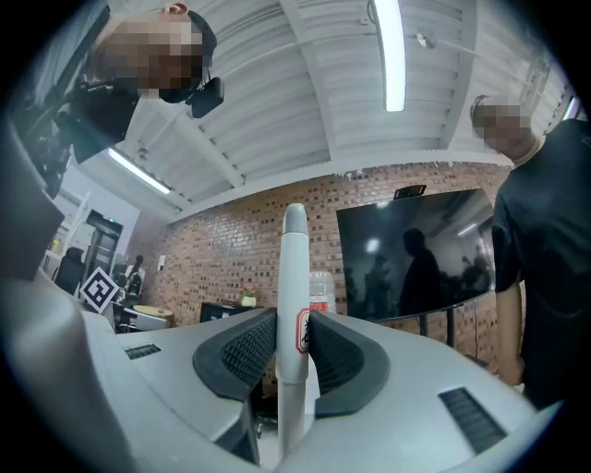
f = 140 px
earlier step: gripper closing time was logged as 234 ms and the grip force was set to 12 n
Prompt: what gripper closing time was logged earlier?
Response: the gripper closing time was logged as 234 ms.

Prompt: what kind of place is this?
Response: it's an indoor room with a brick wall and a white ceiling.

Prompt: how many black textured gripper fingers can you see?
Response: there are two black gripper fingers.

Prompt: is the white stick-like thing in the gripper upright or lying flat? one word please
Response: upright

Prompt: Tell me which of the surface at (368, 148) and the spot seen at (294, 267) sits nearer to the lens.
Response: spot seen at (294, 267)

